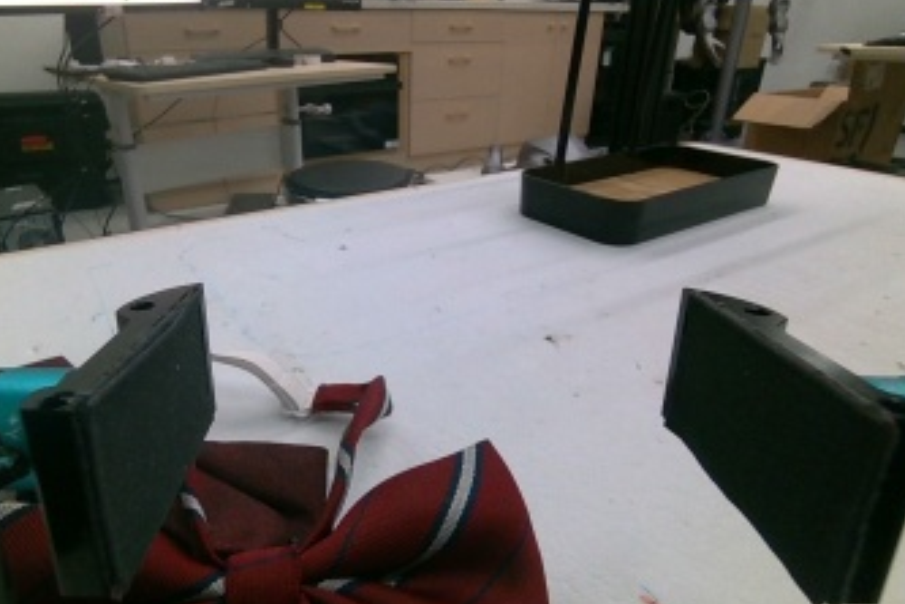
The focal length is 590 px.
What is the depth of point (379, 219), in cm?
42.7
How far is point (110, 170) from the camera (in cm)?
246.8
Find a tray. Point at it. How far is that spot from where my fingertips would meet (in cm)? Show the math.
Where the fingertips would meet: at (431, 329), depth ≈ 11.4 cm
Tray: at (599, 205), depth ≈ 37.6 cm
Ahead = object depth − fingertip depth = 37.6 − 11.4 = 26.2 cm
Right of the fingertips ≈ 13.0 cm
Down from the fingertips ≈ -6.2 cm
Total distance = √(ahead² + right² + down²) = √(26.2² + 13.0² + (-6.2)²) = 29.9 cm
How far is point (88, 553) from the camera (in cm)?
6.7
